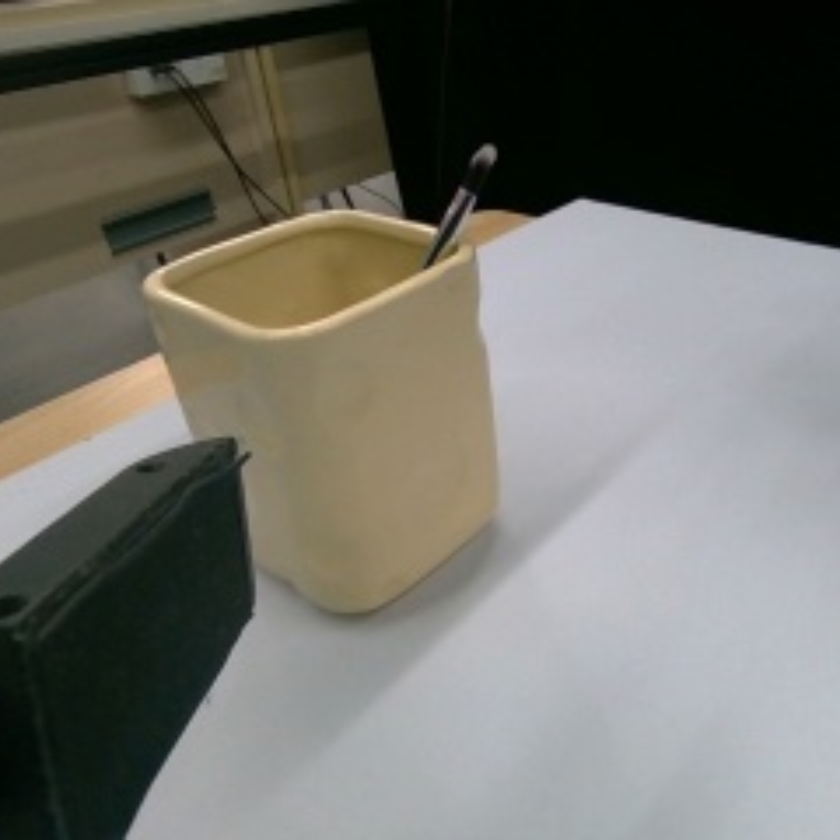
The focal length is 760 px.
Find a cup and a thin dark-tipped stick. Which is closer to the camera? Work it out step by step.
Cup: at (330, 404), depth ≈ 20.4 cm
Thin dark-tipped stick: at (460, 201), depth ≈ 22.8 cm
Comparison: 20.4 < 22.8
Closer: cup
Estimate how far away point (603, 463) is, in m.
0.32
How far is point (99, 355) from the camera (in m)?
1.78
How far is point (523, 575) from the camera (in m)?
0.27
